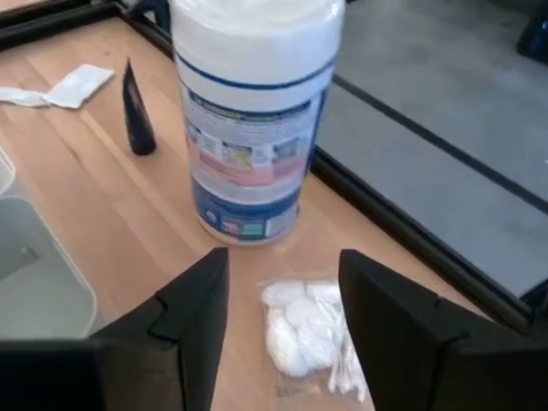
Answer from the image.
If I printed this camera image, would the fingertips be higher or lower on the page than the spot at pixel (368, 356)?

Higher.

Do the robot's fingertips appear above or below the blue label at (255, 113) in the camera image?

Below.

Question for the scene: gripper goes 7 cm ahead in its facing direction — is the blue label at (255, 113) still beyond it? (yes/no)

Yes.

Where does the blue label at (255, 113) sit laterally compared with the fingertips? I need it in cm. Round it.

Left 1 cm.

